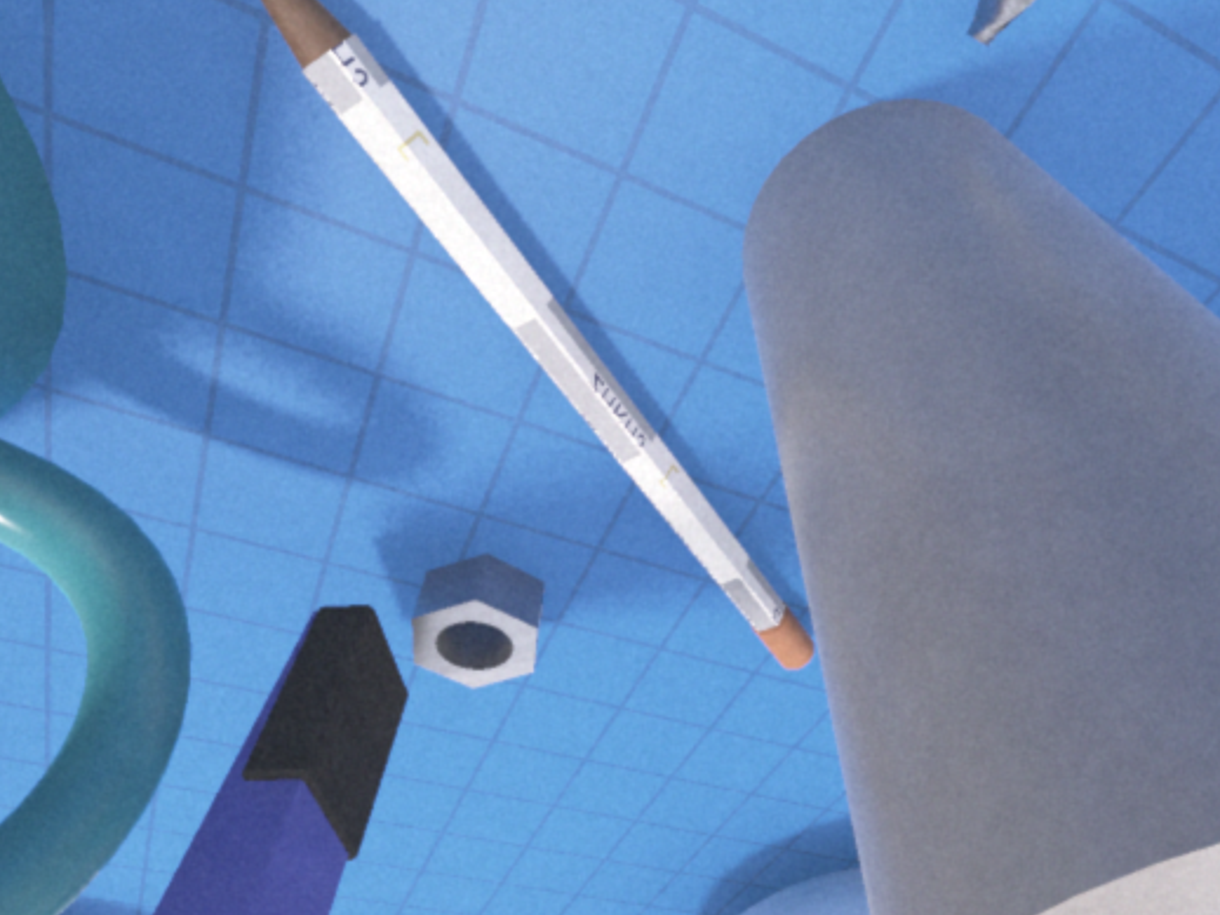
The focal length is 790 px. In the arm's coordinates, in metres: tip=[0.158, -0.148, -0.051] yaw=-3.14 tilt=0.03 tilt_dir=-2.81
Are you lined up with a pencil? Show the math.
Pencil: pixel (504, 276)
Going straight down, the gripper lands at: (640, 574)
Error right in the image ≈ -0.012 m
Error up in the image ≈ 0.059 m
Image right, in the arm's axes = (cos(yaw), sin(yaw)) = (cos(-3.14), sin(-3.14)) = (-1.000, -0.002)
Image up, in the arm's axes = (-sin(yaw), cos(yaw)) = (0.002, -1.000)
Move = error right * image right + error up * image up = -0.012 * (-1.000, -0.002) + 0.059 * (0.002, -1.000) = (0.012, -0.059) m
Goal = tip + move = (0.158, -0.148) + (0.012, -0.059) = (0.170, -0.207) m
Distance to move = sqrt(0.012^2 + (-0.059)^2) = 0.060 m
Lined up (within 0.02 m)? 0.060 >= 0.02, so no
